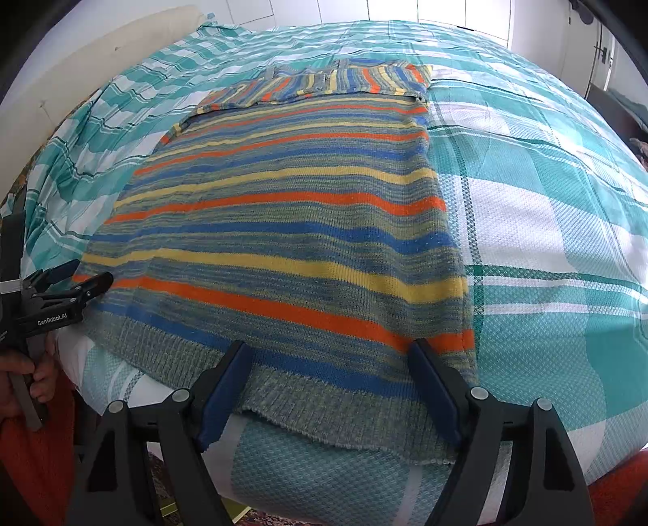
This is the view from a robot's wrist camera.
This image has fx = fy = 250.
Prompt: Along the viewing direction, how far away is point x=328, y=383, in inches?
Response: It's about 3.8 in away.

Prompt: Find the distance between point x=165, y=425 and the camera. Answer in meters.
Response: That's 0.052 m.

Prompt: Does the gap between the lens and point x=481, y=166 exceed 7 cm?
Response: Yep.

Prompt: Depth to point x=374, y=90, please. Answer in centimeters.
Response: Looks like 23.9 cm.

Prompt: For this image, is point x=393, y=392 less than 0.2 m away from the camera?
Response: Yep.

